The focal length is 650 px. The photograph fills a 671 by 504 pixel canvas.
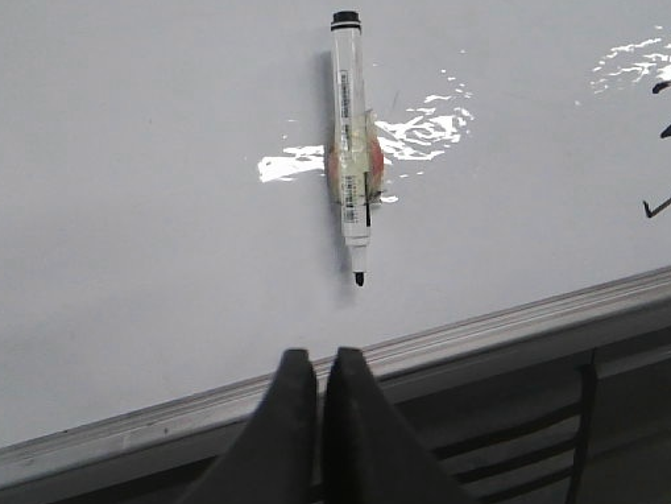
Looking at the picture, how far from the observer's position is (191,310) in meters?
0.336

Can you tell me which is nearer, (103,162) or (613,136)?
(103,162)

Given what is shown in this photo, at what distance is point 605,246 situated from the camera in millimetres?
374

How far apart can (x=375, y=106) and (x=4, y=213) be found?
0.635ft

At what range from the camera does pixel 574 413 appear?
1.599 feet

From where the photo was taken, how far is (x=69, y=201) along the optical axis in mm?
320

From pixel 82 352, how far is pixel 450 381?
198mm

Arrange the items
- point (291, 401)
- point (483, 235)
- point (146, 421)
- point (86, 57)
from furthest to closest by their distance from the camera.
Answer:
point (483, 235) → point (146, 421) → point (86, 57) → point (291, 401)

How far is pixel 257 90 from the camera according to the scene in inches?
13.00

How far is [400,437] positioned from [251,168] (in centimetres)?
26.2

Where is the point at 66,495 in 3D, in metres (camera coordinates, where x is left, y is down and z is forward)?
(0.140, 0.126, 0.348)

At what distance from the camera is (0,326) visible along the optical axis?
321mm

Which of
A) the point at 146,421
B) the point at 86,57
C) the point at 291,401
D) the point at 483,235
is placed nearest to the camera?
the point at 291,401

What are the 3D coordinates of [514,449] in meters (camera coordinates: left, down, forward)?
(-0.130, 0.143, 0.490)

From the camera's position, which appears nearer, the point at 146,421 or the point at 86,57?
the point at 86,57

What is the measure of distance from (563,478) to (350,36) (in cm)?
39.8

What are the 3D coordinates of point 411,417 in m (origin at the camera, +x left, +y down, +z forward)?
(-0.051, 0.110, 0.443)

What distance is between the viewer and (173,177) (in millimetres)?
327

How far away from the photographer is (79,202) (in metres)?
0.321

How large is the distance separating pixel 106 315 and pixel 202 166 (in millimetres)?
89

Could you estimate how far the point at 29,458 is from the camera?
12.89 inches

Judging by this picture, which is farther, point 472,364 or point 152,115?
point 472,364

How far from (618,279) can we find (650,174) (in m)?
0.062
